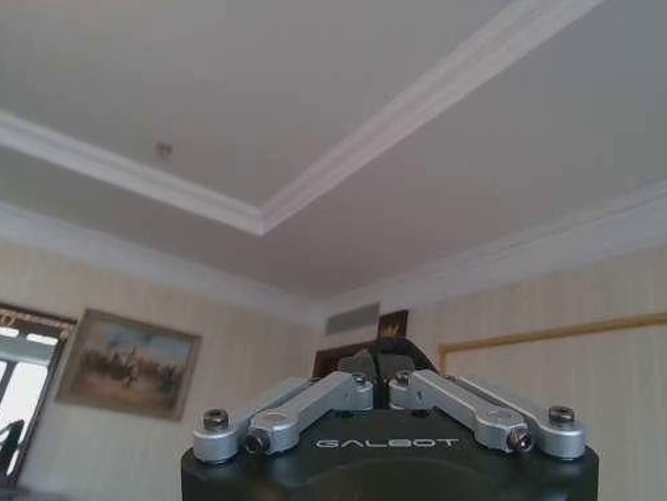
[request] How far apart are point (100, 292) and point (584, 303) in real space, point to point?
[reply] Straight line: 2877 mm.
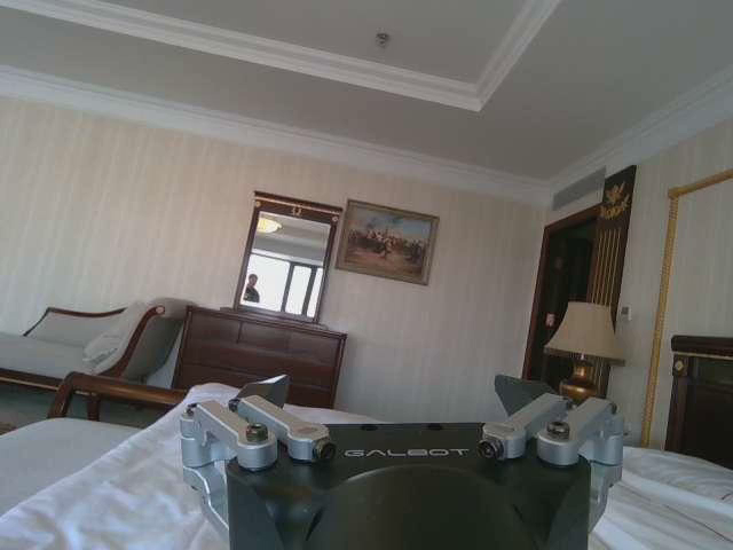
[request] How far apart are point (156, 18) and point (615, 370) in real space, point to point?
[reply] Straight line: 3399 mm.
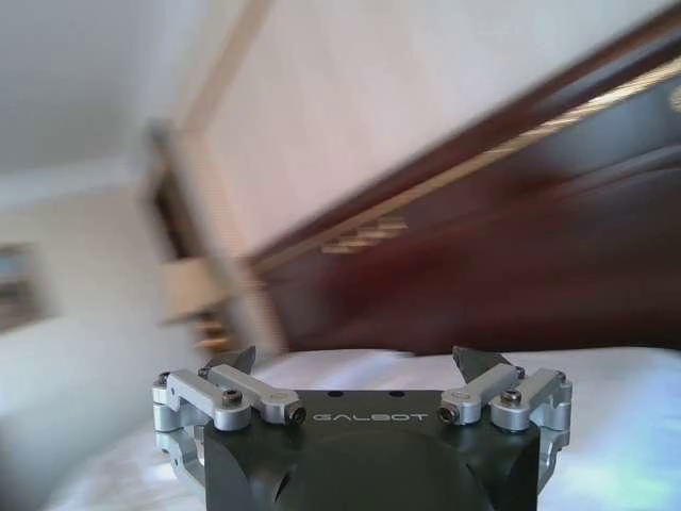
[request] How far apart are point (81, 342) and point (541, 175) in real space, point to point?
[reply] Straight line: 3418 mm.
